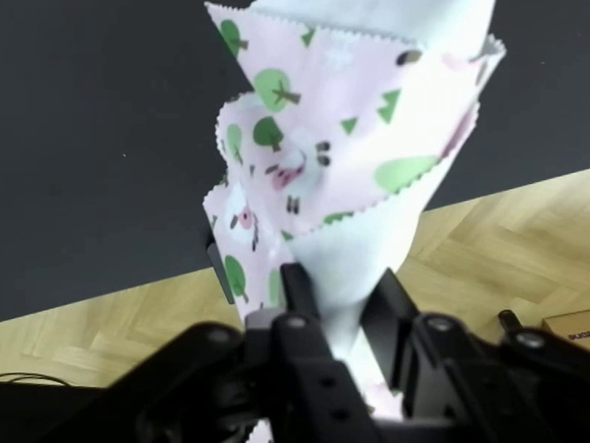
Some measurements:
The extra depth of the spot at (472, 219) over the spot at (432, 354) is 1.4 m.
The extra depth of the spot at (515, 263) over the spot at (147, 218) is 1.2 m.
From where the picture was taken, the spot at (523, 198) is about 1.5 m away.
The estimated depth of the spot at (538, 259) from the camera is 1.7 m.
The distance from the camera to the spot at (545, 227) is 1.6 m.
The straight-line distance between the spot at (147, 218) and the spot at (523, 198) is 1.3 m.
